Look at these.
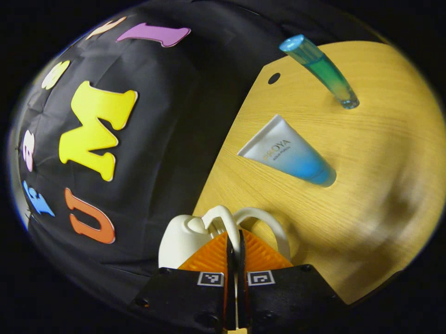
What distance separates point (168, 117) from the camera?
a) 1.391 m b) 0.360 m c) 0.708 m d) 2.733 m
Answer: b
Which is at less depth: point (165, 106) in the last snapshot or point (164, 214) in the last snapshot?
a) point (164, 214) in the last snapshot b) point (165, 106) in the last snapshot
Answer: b
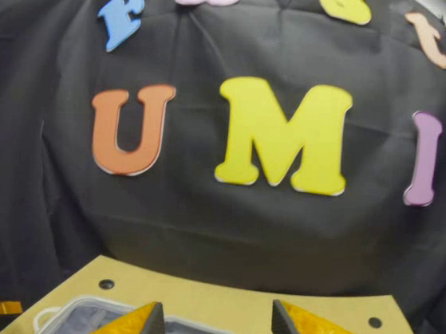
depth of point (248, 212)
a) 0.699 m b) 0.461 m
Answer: a
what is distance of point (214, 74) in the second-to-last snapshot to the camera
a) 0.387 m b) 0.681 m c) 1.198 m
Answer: a
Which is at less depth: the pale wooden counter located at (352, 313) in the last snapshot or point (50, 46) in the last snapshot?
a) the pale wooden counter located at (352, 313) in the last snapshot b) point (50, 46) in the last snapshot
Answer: a
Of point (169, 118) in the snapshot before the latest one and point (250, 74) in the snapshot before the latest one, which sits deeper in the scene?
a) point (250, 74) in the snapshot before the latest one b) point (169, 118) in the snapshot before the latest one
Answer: a
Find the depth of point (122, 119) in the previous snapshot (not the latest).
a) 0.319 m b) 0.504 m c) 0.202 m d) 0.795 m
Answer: a
